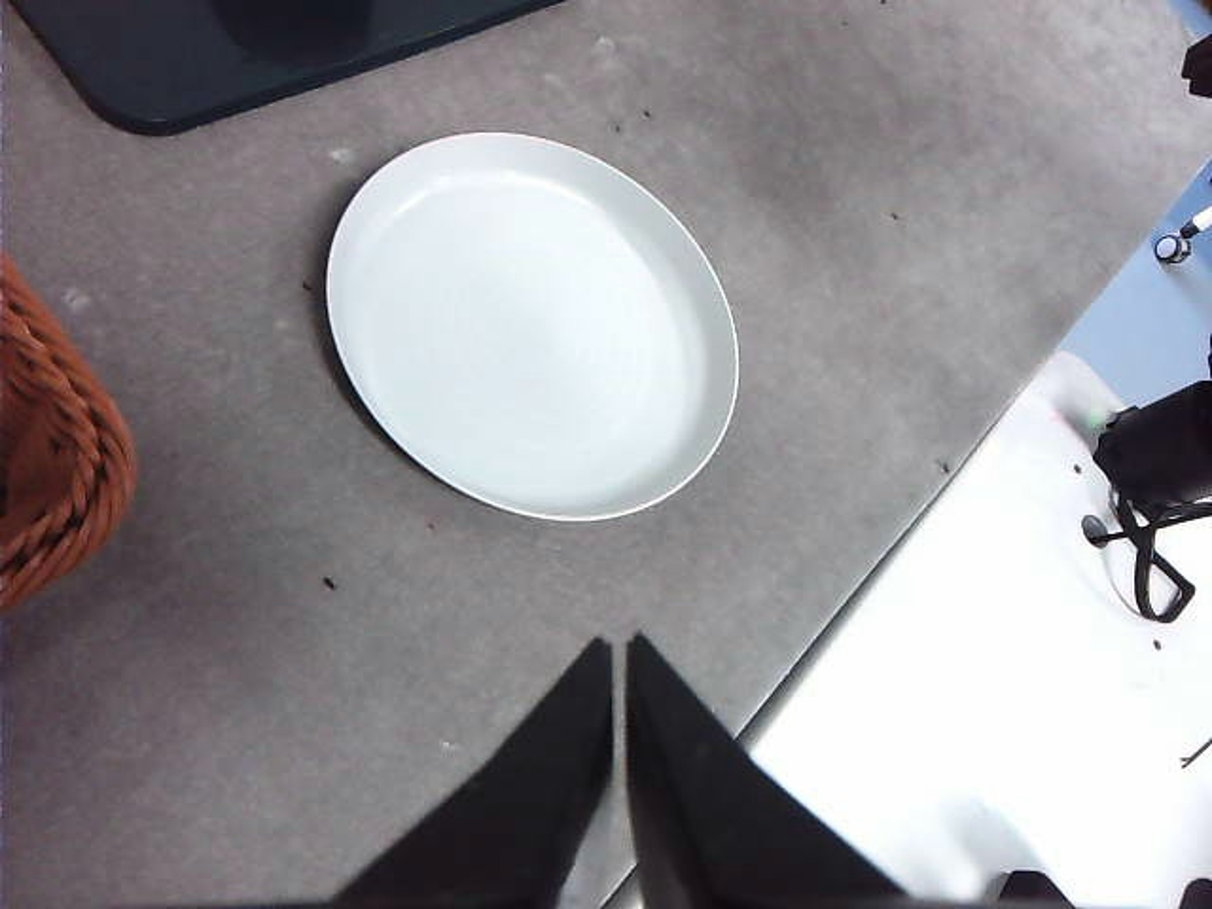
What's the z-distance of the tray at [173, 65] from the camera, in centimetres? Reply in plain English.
It's roughly 35.4 cm from the lens.

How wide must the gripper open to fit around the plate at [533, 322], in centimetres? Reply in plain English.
I'd estimate 18.8 cm.

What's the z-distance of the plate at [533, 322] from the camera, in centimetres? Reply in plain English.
It's about 38.6 cm away.

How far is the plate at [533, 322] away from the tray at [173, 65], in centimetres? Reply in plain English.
roughly 17.9 cm

